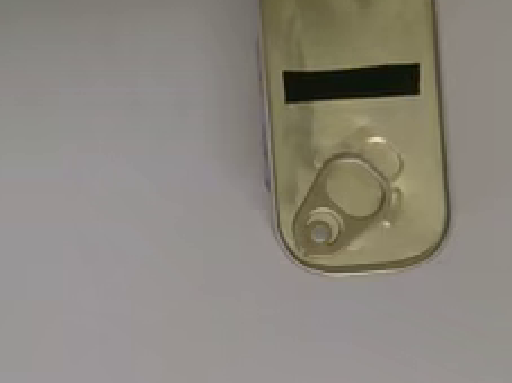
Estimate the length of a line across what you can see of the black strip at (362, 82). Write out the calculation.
True size ≈ 4.2 cm
Opposite edges: (284, 87), (417, 79)
Size in the image = √((417 − 284)² + (87 − 79)²) = 133 px
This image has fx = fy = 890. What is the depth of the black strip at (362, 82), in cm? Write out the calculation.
Distance from the camera = focal length × true size / size in the image = 890 × 4.2 / 133 = 28.1 cm
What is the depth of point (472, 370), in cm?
33.0
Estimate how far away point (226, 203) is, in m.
0.31
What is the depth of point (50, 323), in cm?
30.4
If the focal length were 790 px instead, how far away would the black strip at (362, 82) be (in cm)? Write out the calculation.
Distance from the camera = focal length × true size / size in the image = 790 × 4.2 / 133 = 24.9 cm
